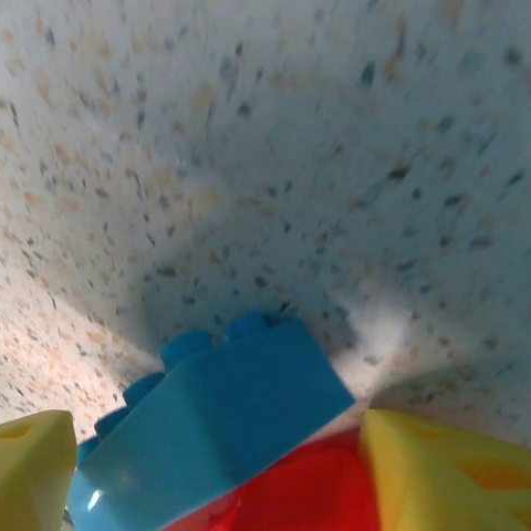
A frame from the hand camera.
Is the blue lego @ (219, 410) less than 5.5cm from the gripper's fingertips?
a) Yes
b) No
a)
